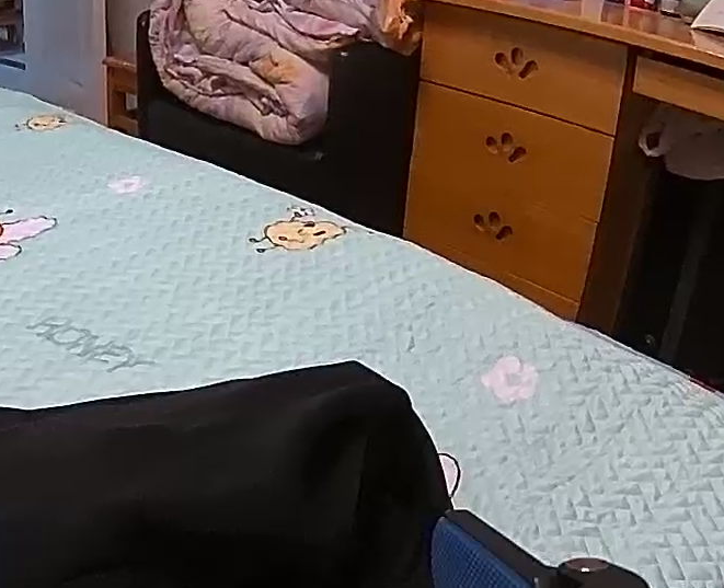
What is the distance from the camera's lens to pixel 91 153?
1019 mm

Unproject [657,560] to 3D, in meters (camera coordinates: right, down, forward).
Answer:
(0.182, 0.155, 0.450)

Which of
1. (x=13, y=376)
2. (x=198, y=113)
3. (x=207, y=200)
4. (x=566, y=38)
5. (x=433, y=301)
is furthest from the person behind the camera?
(x=198, y=113)

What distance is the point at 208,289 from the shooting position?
0.713 metres

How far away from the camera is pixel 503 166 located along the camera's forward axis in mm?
1334

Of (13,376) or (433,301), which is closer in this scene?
(13,376)

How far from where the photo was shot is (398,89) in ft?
4.535

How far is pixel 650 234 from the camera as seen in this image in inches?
52.14

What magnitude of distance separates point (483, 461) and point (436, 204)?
3.177 ft

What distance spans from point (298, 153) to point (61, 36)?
62.85 inches

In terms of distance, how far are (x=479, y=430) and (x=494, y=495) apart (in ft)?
0.226

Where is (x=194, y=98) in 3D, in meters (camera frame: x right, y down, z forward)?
(-0.327, -0.396, 1.583)

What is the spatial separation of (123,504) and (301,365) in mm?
337

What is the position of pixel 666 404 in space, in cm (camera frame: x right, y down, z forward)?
(23.5, 8.1, 59.2)

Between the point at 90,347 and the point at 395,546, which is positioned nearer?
the point at 395,546

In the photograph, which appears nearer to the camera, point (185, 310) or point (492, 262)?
point (185, 310)

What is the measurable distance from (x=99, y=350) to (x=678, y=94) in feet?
2.850

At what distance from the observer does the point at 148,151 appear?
3.399 ft

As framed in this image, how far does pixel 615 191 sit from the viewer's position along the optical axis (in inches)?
48.75

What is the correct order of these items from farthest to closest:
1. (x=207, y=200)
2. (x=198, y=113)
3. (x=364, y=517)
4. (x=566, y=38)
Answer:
(x=198, y=113), (x=566, y=38), (x=207, y=200), (x=364, y=517)

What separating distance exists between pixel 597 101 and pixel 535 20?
15.3 centimetres

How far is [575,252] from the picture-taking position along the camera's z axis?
4.222 feet

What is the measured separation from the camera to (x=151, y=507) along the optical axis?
0.923 feet
